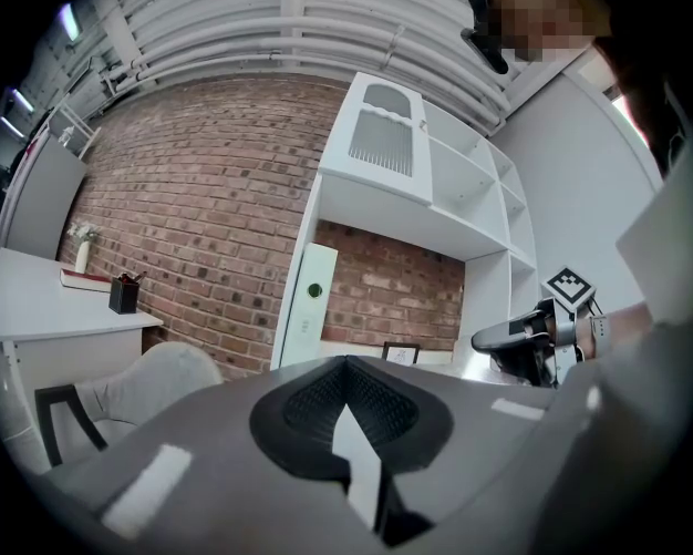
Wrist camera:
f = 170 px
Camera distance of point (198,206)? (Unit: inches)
21.9 inches.
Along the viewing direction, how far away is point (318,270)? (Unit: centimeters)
30.7 centimeters.
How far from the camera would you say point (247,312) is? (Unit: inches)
22.3 inches.
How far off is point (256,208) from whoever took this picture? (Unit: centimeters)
61.1 centimeters.
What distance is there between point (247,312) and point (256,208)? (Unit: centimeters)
41.9 centimeters.
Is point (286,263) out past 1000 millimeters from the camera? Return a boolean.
False
